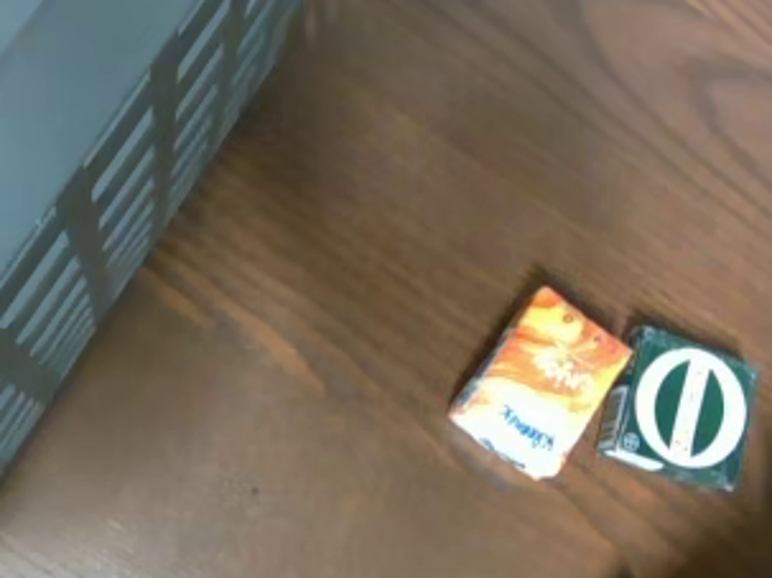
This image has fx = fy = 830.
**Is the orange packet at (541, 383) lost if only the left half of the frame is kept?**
Yes.

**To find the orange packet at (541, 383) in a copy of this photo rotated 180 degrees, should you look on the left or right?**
Left.

